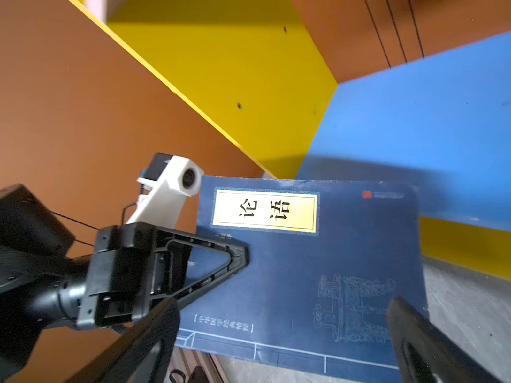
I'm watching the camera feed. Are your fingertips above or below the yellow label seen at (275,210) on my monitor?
below

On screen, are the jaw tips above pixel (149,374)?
yes

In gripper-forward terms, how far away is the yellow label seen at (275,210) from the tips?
3.7 in

